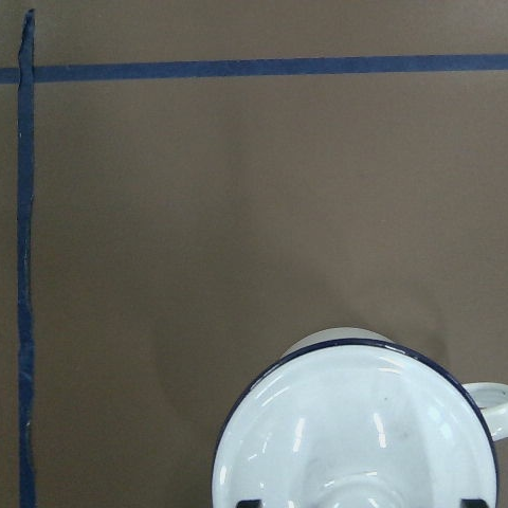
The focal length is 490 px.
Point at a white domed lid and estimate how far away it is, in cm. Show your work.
Location: (355, 422)
Edges: (227, 423), (485, 423)
Size in the image = 485 - 227 = 258 px
Physical size ≈ 9.9 cm
Depth = focal length × physical size / size in the image = 490 × 9.9 / 258 = 18.8 cm
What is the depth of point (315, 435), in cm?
18.4
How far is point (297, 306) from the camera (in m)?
0.29
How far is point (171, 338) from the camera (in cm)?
28.9
